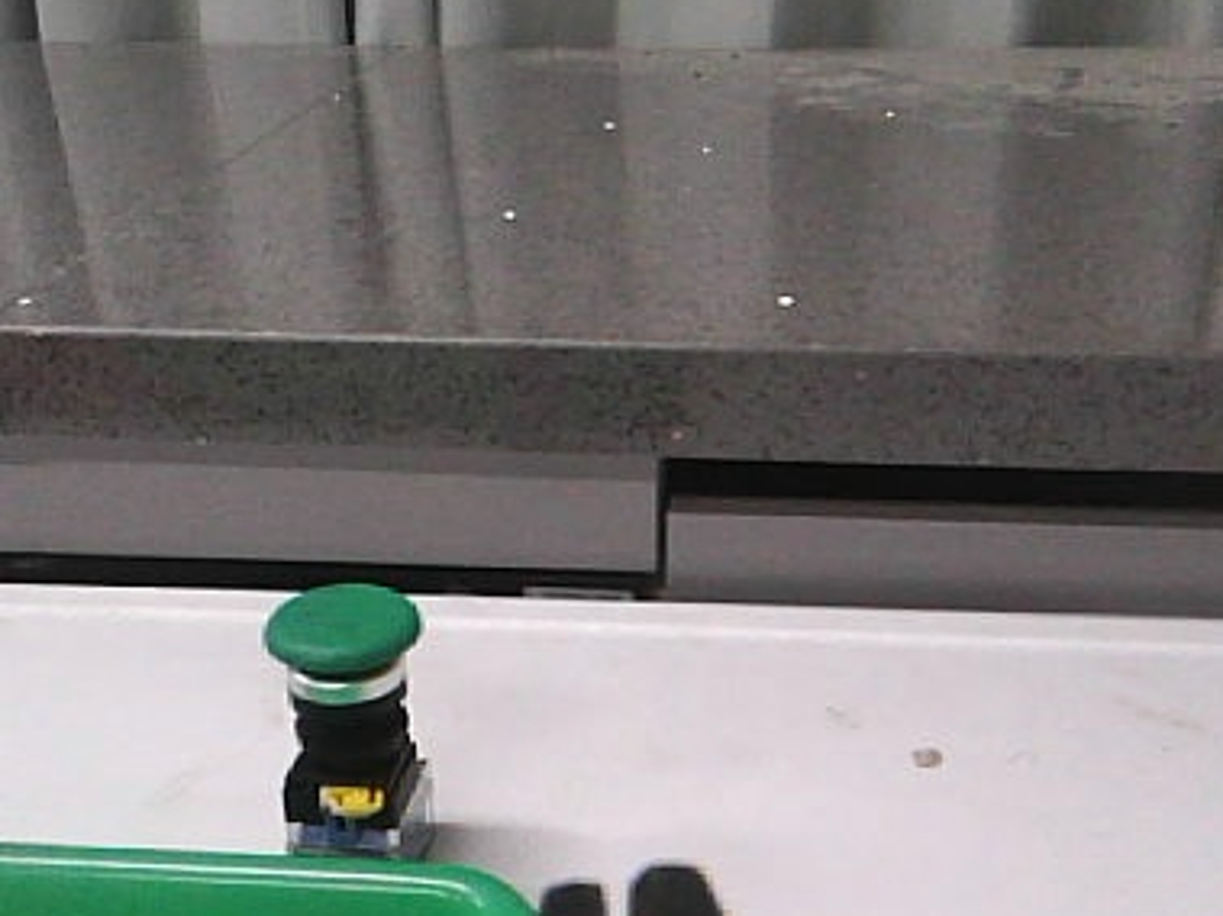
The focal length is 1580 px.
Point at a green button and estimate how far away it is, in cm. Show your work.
Pixel: (343, 630)
Opposite edges: (266, 630), (421, 630)
Apparent size = 421 − 266 = 155 px
Physical size ≈ 3.7 cm
Distance from the camera = focal length × physical size ÷ apparent size = 1580 × 3.7 ÷ 155 = 37.7 cm
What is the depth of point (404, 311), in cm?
54.6
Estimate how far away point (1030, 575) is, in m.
0.551
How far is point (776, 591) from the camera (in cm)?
56.3
